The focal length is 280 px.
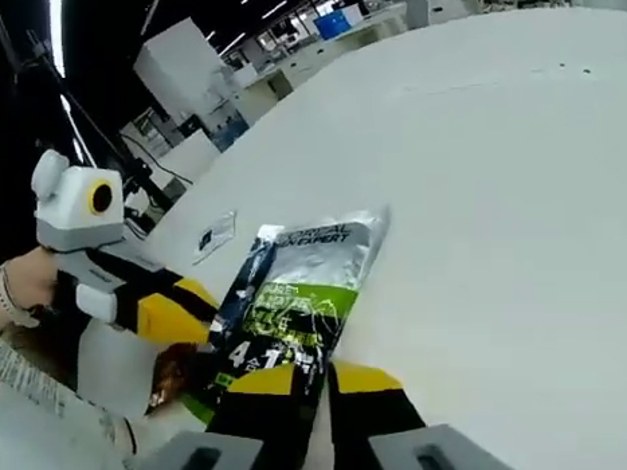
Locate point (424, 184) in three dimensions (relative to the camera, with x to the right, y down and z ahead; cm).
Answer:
(7.2, -3.3, 17.2)

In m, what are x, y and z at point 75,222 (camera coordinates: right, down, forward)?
(-0.171, -0.010, 0.150)

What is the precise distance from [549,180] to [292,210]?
0.651 feet

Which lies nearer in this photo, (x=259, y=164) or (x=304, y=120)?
(x=259, y=164)

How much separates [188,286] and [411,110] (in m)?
0.26

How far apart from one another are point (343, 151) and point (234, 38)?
5641mm

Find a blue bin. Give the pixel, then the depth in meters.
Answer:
[333, 22], 2.002 meters

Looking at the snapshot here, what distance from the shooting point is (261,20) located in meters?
4.21

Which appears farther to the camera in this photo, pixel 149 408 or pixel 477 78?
pixel 477 78

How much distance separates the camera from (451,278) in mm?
118

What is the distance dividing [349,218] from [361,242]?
0.099 ft

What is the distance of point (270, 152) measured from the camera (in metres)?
0.41

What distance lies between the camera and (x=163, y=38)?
9.858 feet

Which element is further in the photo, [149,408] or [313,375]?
[149,408]

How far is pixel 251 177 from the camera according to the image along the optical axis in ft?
1.23

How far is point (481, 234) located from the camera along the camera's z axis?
4.88 inches

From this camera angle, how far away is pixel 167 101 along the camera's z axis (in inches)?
140.59

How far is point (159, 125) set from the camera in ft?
12.92
